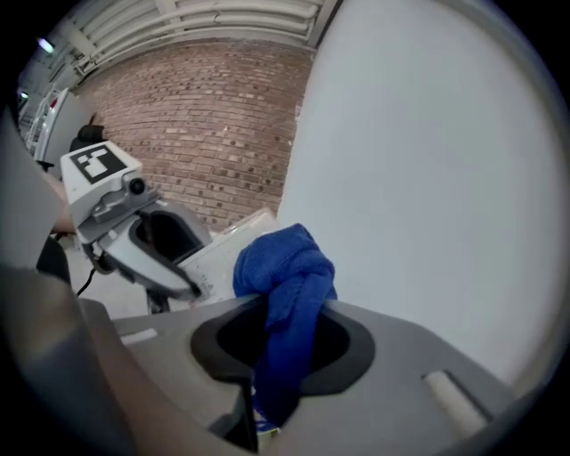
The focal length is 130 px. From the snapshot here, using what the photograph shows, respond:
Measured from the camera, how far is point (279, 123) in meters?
0.89

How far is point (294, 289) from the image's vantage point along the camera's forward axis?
82 millimetres

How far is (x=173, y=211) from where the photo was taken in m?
0.12

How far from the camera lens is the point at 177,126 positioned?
742mm

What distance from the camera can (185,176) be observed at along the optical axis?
0.82 meters

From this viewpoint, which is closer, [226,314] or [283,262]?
[226,314]

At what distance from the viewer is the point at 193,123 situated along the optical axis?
2.515 ft

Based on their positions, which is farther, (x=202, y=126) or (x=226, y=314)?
(x=202, y=126)

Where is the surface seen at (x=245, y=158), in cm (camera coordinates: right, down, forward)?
(-29.7, -50.6, 88.6)

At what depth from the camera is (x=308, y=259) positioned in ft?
0.30

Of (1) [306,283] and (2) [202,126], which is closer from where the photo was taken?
(1) [306,283]

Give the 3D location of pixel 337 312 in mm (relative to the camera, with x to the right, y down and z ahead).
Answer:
(31, 51, 71)

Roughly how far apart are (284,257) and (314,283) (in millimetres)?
27

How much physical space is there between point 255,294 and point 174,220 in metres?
0.12

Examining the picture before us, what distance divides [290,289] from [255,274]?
3.0cm

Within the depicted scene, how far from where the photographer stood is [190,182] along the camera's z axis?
83.6 centimetres

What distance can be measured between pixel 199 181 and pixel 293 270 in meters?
1.06

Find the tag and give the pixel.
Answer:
(223, 253)
